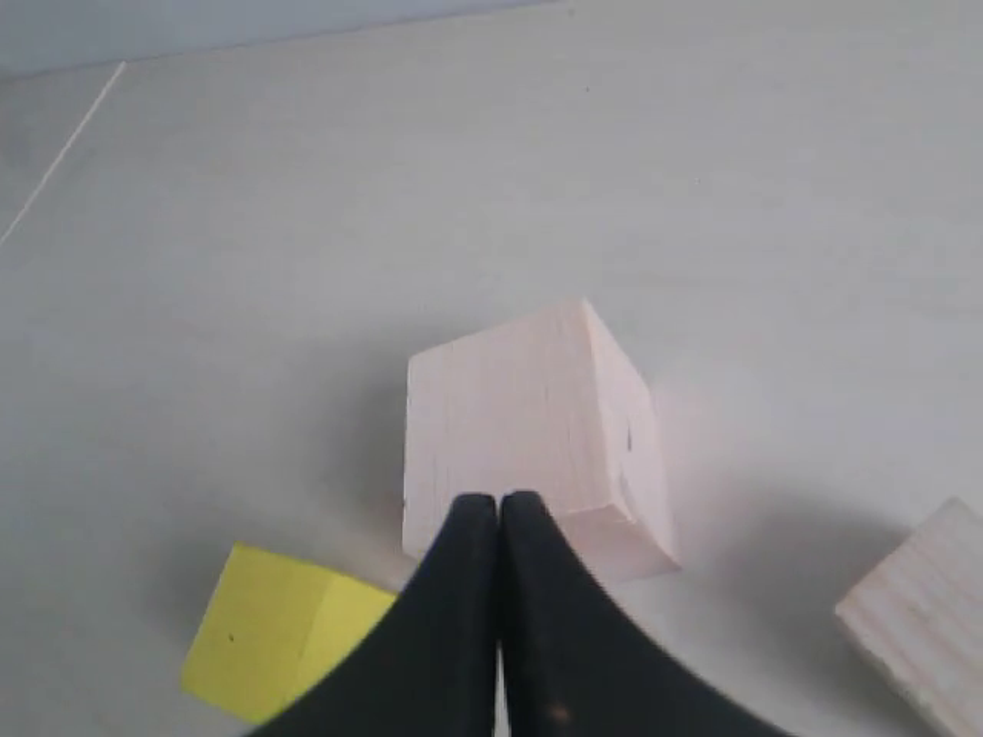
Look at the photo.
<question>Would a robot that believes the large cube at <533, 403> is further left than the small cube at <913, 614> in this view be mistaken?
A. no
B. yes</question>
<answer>A.</answer>
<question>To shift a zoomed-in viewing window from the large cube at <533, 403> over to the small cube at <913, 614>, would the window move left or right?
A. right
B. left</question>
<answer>A.</answer>
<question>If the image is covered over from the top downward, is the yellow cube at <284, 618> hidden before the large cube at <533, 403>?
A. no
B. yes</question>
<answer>A.</answer>
